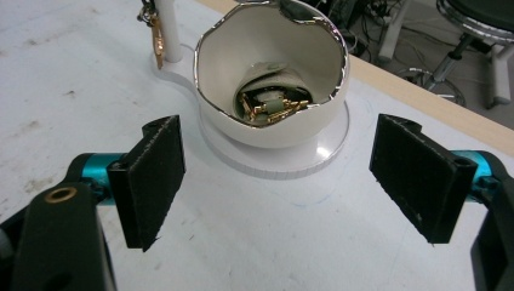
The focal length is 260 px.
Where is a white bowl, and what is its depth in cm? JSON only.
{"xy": [256, 36], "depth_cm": 26.4}
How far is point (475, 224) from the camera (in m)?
0.24
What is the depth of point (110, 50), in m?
0.35
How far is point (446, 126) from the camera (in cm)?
31.6
